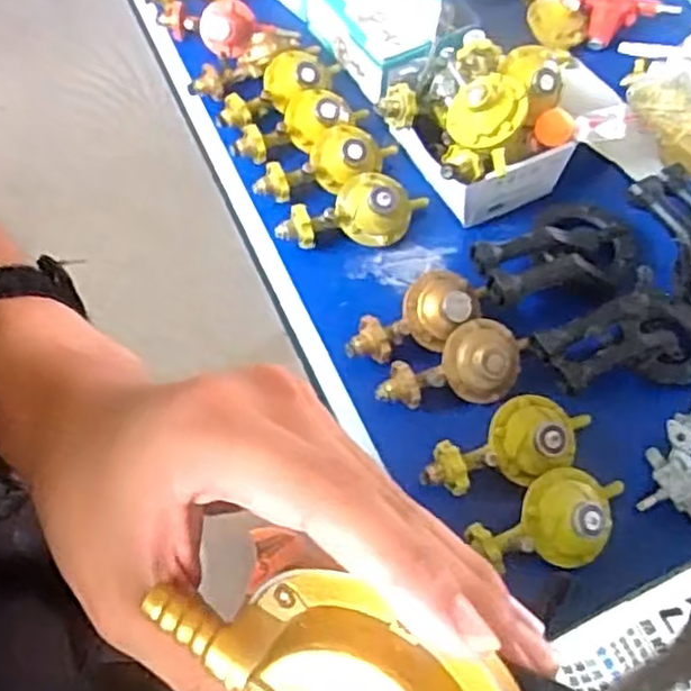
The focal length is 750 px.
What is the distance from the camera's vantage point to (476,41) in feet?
2.609

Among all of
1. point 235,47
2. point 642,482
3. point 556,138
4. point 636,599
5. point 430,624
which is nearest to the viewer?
point 430,624

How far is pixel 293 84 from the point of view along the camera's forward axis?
0.898m

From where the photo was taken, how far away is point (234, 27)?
94.2 centimetres

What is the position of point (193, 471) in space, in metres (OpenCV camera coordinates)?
(-0.039, 0.032, 0.196)

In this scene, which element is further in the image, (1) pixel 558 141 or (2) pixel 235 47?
(2) pixel 235 47

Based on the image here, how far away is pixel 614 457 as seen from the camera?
0.744 m

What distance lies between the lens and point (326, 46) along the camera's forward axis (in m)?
0.987

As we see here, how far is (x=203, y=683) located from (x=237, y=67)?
33.59 inches

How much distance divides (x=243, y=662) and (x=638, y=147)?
2.929 ft

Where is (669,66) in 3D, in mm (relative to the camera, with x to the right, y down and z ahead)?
(413, -359, 939)

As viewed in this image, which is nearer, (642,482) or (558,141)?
(642,482)

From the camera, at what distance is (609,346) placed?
74.4 centimetres

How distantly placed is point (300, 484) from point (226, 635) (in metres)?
0.053

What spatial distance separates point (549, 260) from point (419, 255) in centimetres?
14.8

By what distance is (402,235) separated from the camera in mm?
838

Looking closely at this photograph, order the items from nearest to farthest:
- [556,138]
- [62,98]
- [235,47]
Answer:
[556,138]
[235,47]
[62,98]

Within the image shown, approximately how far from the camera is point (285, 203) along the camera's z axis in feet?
2.774

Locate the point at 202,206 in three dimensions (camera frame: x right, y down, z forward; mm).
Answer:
(-392, -389, 2052)

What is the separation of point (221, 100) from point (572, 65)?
492 mm

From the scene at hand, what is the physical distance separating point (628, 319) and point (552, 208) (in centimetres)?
17.8

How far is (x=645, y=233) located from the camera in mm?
839
